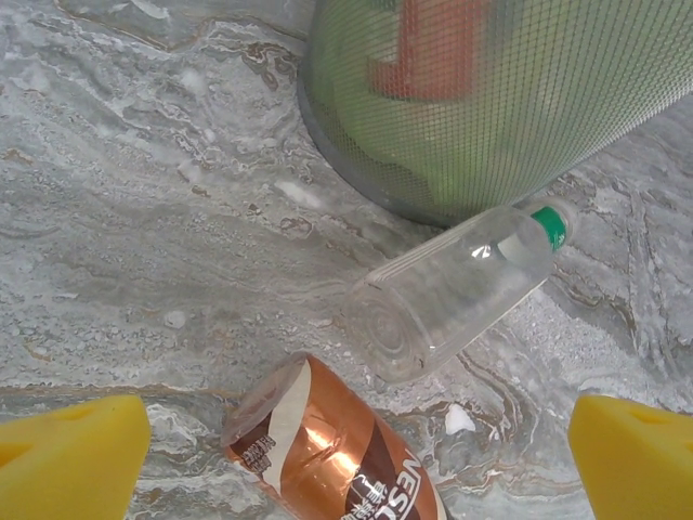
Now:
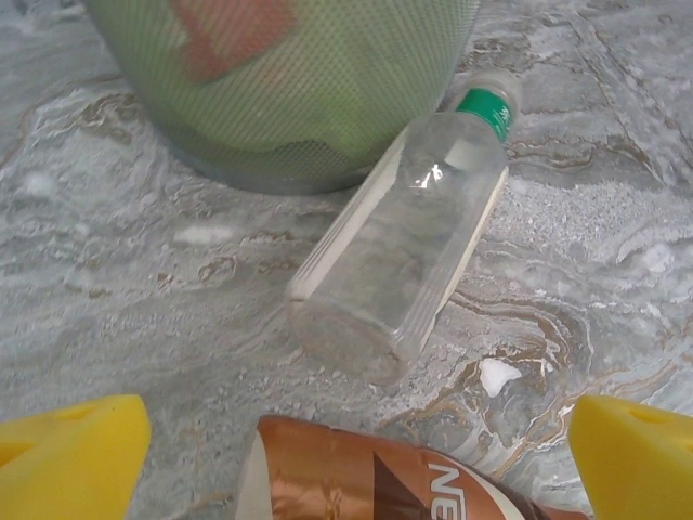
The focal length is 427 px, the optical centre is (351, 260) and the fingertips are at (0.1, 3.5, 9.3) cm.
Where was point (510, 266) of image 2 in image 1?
[504, 348]
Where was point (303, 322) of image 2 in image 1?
[358, 303]
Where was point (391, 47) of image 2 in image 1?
[526, 152]
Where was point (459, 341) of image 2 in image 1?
[444, 381]
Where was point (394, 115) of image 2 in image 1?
[488, 194]
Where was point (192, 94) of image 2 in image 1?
[359, 93]
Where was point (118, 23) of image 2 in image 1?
[350, 19]
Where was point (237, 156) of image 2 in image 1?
[354, 151]
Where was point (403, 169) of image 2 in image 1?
[466, 234]
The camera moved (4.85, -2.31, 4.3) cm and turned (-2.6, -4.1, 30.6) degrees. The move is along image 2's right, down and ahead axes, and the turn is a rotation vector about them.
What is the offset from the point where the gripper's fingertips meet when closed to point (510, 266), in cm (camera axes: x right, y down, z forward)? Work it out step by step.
Match in image 1: (504, 348)
Lens distortion: small
Without the rotation = (504, 348) rotated by (2.6, 4.1, -30.6) degrees = (557, 231)
Disparity in x = 557 − 510 = 47 px
Pixels from centre = 557 − 351 = 206 px
Depth = (focal length × move right − pixels from centre × move ahead) ÷ disparity = (427 × 4.85 − 206 × 4.3) ÷ 47 = (2070.95 − 885.8) ÷ 47 = 1185.15 ÷ 47 = 25.2 cm
Right of the camera = (x − centre x) × depth ÷ focal length = (510 − 351) × 25.2 ÷ 427 = 9.4 cm
Down from the camera = (y − centre y) × depth ÷ focal length = (266 − 260) × 25.2 ÷ 427 = 0.4 cm
Offset = (right, down, depth) − fingertips = (9.4, 0.4, 25.2) − (0.1, 3.5, 9.3) = (9.3, -3.1, 15.9) cm
Is that point where the fingertips would close? no
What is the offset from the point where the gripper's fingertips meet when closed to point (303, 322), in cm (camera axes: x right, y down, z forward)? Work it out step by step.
Match in image 1: (358, 303)
Lens distortion: small
Without the rotation = (358, 303) rotated by (2.6, 4.1, -30.6) degrees = (403, 267)
Disparity in x = 403 − 303 = 100 px
Pixels from centre = 403 − 351 = 52 px
Depth = (focal length × move right − pixels from centre × move ahead) ÷ disparity = (427 × 4.85 − 52 × 4.3) ÷ 100 = (2070.95 − 223.6) ÷ 100 = 1847.35 ÷ 100 = 18.5 cm
Right of the camera = (x − centre x) × depth ÷ focal length = (303 − 351) × 18.5 ÷ 427 = -2.1 cm
Down from the camera = (y − centre y) × depth ÷ focal length = (322 − 260) × 18.5 ÷ 427 = 2.7 cm
Offset = (right, down, depth) − fingertips = (-2.1, 2.7, 18.5) − (0.1, 3.5, 9.3) = (-2.2, -0.8, 9.2) cm
Is that point where the fingertips would close? no
